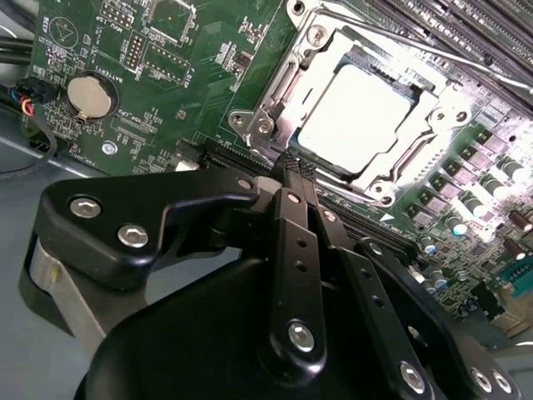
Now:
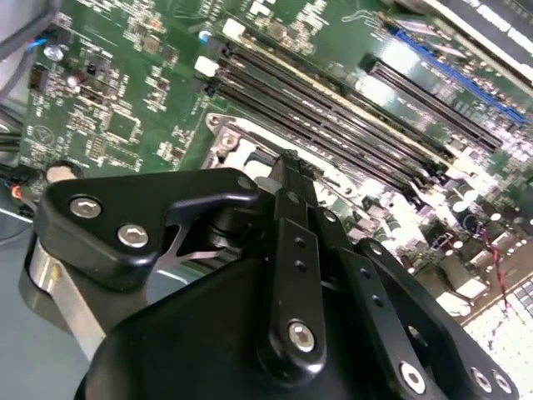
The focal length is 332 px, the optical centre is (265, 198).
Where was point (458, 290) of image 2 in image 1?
out of view
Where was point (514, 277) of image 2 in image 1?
out of view
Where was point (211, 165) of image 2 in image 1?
[289, 73]
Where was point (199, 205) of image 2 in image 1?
on the gripper
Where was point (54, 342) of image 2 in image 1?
hidden
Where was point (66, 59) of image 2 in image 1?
out of view
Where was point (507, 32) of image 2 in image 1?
out of view
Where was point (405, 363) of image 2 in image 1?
on the gripper
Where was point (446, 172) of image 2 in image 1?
out of view
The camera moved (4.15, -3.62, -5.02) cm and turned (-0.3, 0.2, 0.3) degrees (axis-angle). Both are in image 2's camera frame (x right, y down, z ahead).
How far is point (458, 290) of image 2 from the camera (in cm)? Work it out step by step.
In image 1: out of view, so can't triangulate
Depth: about 22.0 cm
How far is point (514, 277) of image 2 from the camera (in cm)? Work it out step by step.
In image 1: out of view, so can't triangulate
Depth: about 20.7 cm
